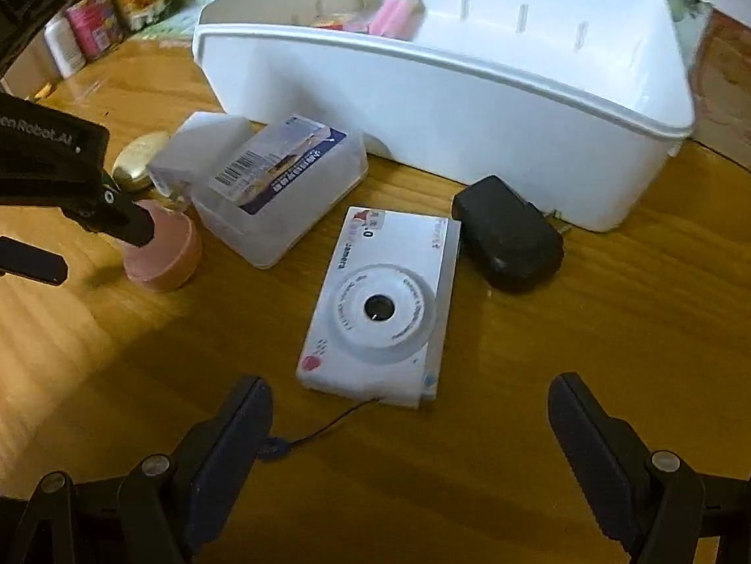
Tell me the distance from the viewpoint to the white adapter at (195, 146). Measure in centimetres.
I'd say 21.6 centimetres.

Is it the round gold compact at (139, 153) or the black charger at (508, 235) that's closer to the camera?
The black charger is in front.

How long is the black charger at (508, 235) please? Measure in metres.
Around 0.061 metres, longest side.

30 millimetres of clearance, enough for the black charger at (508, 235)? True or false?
false

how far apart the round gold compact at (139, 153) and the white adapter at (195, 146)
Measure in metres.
I get 0.068 metres.

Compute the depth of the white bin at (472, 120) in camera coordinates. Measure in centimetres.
Somewhere near 18.4 centimetres.

